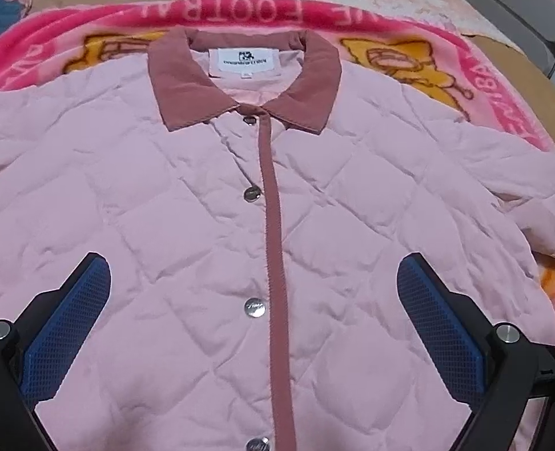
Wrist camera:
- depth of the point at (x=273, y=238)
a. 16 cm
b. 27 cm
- b
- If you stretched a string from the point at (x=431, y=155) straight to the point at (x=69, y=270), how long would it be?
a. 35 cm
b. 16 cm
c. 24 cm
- a
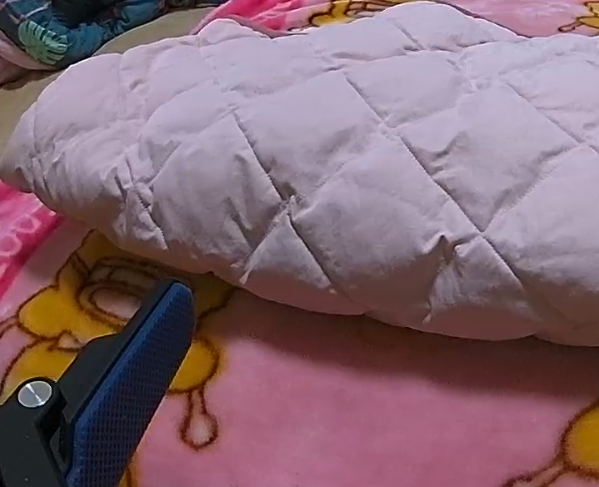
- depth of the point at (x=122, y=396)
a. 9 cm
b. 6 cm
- a
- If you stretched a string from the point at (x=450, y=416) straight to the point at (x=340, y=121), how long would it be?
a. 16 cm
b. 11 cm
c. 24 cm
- a
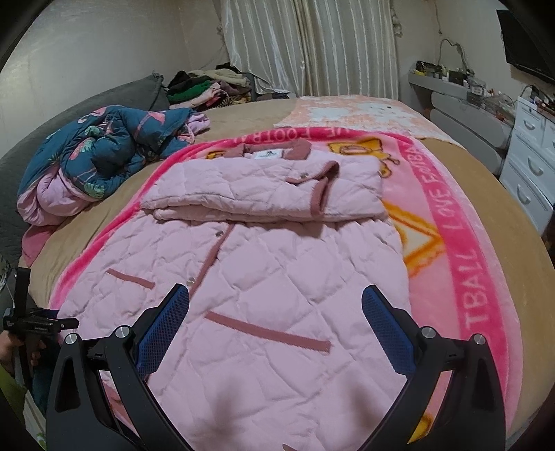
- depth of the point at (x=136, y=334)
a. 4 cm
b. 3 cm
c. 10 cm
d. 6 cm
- d
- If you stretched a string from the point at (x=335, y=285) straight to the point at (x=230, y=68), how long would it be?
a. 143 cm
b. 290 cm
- b
